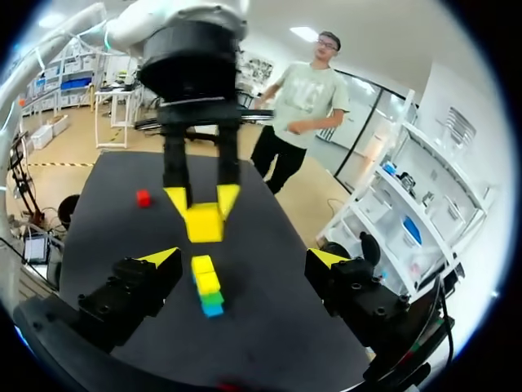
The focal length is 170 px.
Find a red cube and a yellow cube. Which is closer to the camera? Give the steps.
Red cube: pixel (143, 198), depth: about 39.4 cm
Yellow cube: pixel (204, 220), depth: about 15.2 cm
Depths: 15.2 < 39.4
Closer: yellow cube
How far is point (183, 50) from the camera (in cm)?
6.2
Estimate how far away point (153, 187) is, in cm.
47.4
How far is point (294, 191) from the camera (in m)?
2.267
